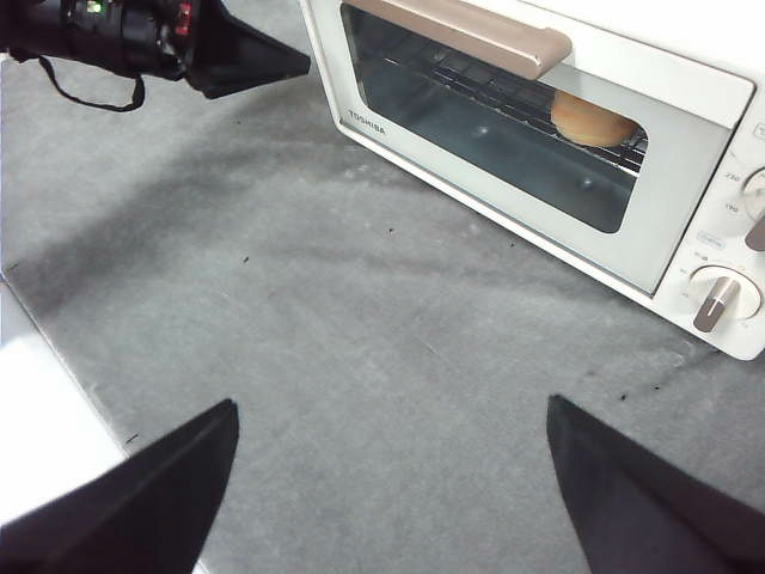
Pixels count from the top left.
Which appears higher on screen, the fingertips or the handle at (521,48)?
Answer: the handle at (521,48)
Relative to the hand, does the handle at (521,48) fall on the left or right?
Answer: right
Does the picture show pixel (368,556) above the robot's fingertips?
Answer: no
